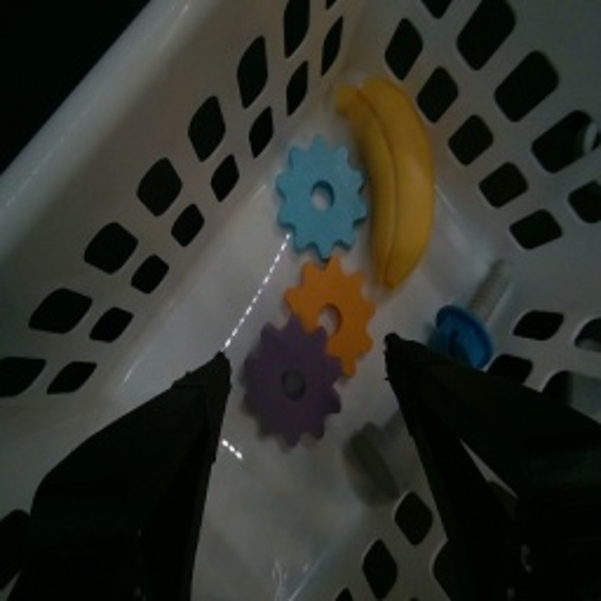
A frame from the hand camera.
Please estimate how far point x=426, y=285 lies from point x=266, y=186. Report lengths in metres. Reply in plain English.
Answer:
In the real scene, point x=426, y=285 and point x=266, y=186 are separated by 0.104 m, point to point.
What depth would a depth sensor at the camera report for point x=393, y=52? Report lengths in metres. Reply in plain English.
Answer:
From where the picture was taken, point x=393, y=52 is about 0.217 m away.
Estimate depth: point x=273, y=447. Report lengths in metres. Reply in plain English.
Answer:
The camera's distance to point x=273, y=447 comes out to 0.208 m.
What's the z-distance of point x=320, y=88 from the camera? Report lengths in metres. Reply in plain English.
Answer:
The distance from the camera to point x=320, y=88 is 0.207 m.
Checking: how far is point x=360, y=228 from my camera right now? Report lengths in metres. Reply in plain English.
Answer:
Point x=360, y=228 appears at a camera distance of 0.218 m.
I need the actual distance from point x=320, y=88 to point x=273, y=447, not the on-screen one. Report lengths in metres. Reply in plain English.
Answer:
The real-world distance between point x=320, y=88 and point x=273, y=447 is approximately 0.155 m.
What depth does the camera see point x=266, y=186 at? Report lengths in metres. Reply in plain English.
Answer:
By my estimate, point x=266, y=186 is 0.214 m from the camera.
